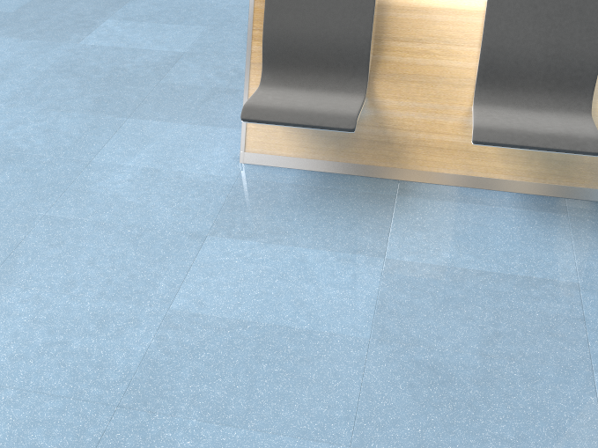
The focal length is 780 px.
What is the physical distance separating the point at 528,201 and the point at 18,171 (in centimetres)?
236

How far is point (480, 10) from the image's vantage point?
11.3 ft

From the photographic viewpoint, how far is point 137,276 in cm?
300

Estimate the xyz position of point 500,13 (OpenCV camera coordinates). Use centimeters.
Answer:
(85, -89, 336)

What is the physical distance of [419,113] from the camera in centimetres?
357

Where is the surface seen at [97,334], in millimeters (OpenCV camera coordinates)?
(-709, 390, 2718)

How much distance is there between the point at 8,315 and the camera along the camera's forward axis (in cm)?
280

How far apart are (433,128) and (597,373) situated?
54.7 inches

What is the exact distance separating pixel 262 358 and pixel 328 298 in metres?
0.40

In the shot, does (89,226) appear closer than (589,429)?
No

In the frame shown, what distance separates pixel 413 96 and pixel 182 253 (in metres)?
1.28

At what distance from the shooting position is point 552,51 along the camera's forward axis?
11.0 feet

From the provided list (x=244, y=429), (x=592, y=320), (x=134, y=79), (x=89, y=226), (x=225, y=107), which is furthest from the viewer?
(x=134, y=79)

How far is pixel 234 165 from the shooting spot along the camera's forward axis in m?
3.75

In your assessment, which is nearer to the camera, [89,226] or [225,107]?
[89,226]

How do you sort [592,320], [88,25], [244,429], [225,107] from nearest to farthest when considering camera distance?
[244,429], [592,320], [225,107], [88,25]

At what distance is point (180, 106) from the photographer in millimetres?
4293

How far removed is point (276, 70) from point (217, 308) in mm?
1281

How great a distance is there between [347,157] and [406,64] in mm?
500

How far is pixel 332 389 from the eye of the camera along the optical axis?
8.27 feet

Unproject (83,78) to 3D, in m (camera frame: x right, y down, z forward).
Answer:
(-1.28, -0.86, 4.61)

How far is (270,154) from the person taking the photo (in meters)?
3.74

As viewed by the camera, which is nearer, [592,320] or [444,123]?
[592,320]
